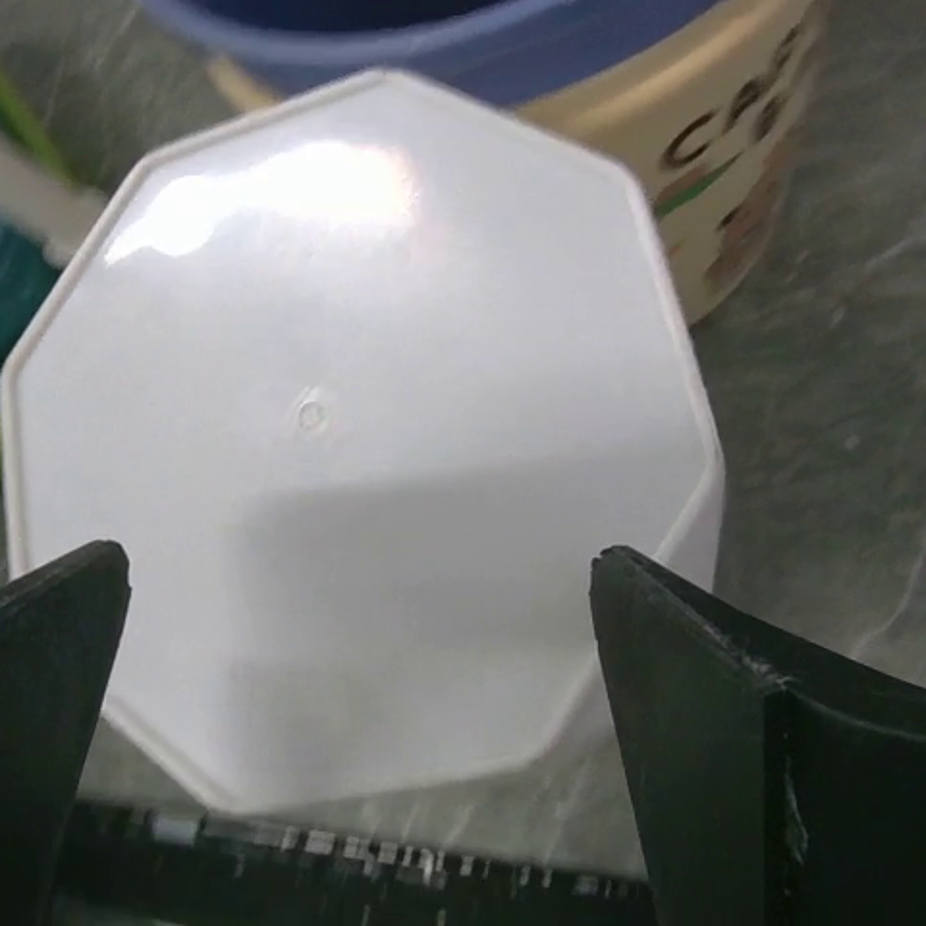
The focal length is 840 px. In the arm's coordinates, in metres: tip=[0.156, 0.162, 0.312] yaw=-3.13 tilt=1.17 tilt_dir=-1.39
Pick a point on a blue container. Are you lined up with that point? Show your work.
Blue container: pixel (510, 49)
Where the gripper would land if lowered vertically: (379, 571)
Offset right in the image ≈ 0.024 m
Offset up in the image ≈ 0.131 m
Image right, in the arm's axes = (cos(yaw), sin(yaw)) = (cos(-3.13), sin(-3.13)) = (-1.000, -0.012)
Image up, in the arm's axes = (-sin(yaw), cos(yaw)) = (0.012, -1.000)
Move = offset right × image right + offset up × image up = 0.024 × (-1.000, -0.012) + 0.131 × (0.012, -1.000) = (-0.022, -0.131) m
Target = tip + move = (0.156, 0.162) + (-0.022, -0.131) = (0.134, 0.031) m
Length of the move = √((-0.022)² + (-0.131)²) = 0.133 m
Lined up (within 0.02 m)? 0.133 ≥ 0.02, so no
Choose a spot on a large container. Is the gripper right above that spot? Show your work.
Large container: pixel (691, 110)
Where the gripper would land if lowered vertically: (379, 571)
Offset right in the image ≈ 0.065 m
Offset up in the image ≈ 0.145 m
Image right, in the arm's axes = (cos(yaw), sin(yaw)) = (cos(-3.13), sin(-3.13)) = (-1.000, -0.012)
Image up, in the arm's axes = (-sin(yaw), cos(yaw)) = (0.012, -1.000)
Move = offset right × image right + offset up × image up = 0.065 × (-1.000, -0.012) + 0.145 × (0.012, -1.000) = (-0.063, -0.146) m
Target = tip + move = (0.156, 0.162) + (-0.063, -0.146) = (0.093, 0.016) m
Length of the move = √((-0.063)² + (-0.146)²) = 0.159 m
Lined up (within 0.02 m)? 0.159 ≥ 0.02, so no
